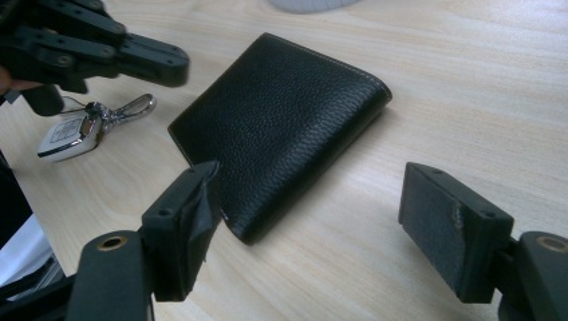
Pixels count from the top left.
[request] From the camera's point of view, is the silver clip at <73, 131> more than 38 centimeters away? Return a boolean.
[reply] False
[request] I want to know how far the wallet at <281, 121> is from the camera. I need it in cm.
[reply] 15.7 centimeters.
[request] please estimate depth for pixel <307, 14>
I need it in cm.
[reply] 21.5 centimeters.
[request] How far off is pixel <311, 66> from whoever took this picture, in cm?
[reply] 16.6 centimeters.
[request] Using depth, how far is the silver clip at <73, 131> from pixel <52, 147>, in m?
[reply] 0.024 meters.
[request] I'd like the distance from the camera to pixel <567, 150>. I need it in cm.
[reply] 11.0 centimeters.
